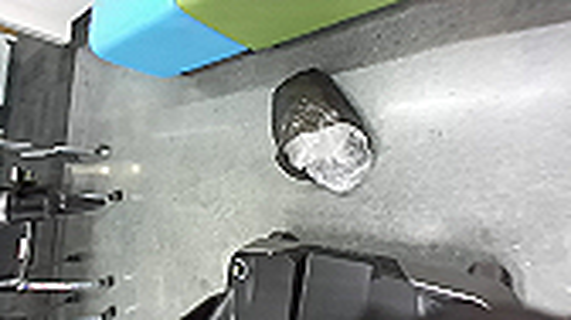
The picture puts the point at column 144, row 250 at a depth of 1.64m.
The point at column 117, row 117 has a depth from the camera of 1.98m.
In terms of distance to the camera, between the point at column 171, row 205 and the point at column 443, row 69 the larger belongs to the point at column 171, row 205.
